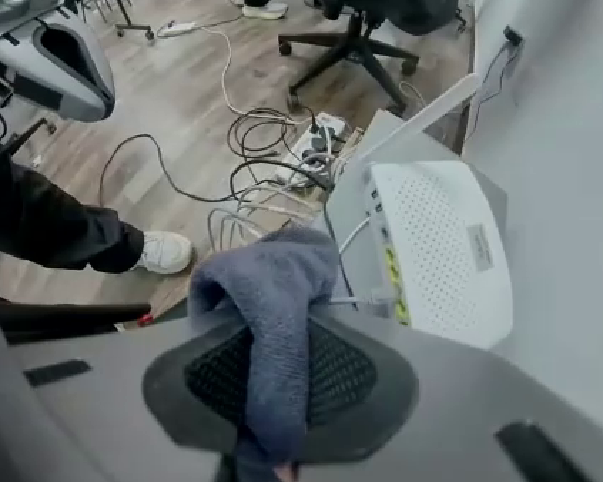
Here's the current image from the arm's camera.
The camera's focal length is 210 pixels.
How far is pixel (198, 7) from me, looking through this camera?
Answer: 0.865 metres
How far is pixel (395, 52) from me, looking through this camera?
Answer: 0.648 metres
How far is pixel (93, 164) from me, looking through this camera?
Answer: 0.595 metres
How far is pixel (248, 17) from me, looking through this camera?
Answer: 0.844 metres
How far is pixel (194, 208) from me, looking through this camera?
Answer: 0.591 metres
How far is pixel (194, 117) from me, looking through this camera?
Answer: 0.660 metres
